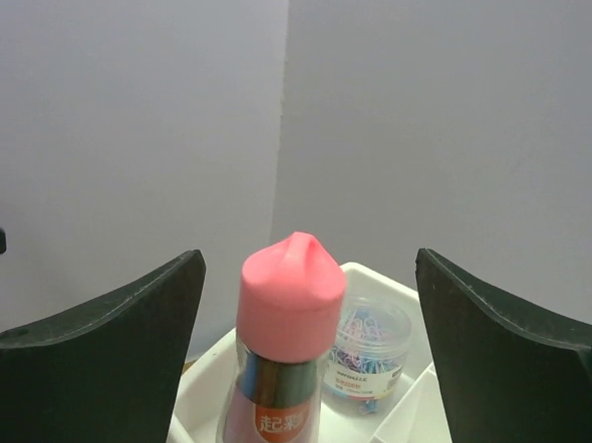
Centering the tool tip on the white organiser seen at (415, 418) calls for a sideways translation of 5.8cm to the right.
